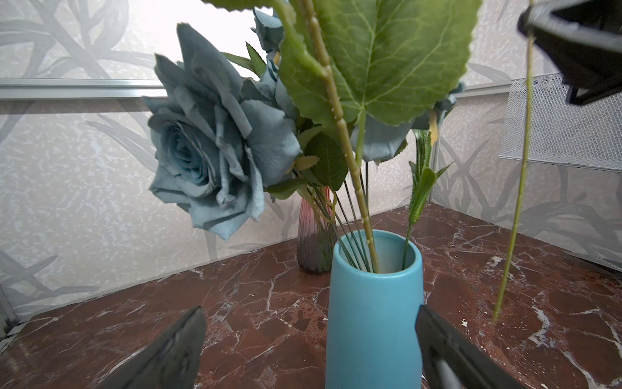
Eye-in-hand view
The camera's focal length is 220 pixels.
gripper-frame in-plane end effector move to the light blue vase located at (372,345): 4.5 centimeters right / 7.3 centimeters down
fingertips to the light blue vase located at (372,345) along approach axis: 3.1 centimeters
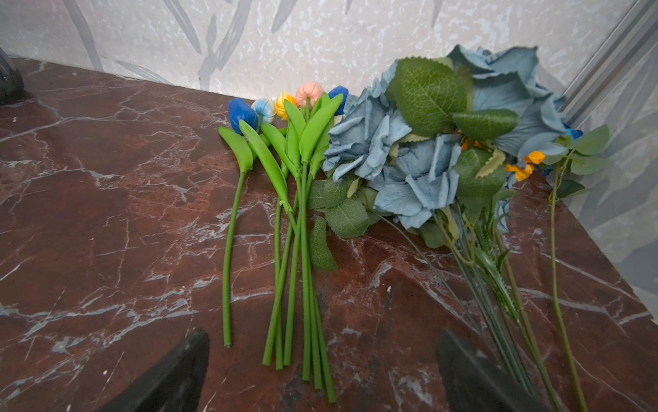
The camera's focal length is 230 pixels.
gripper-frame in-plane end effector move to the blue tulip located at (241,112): 10.0 centimeters left / 5.9 centimeters up
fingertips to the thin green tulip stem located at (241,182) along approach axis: 16.2 centimeters
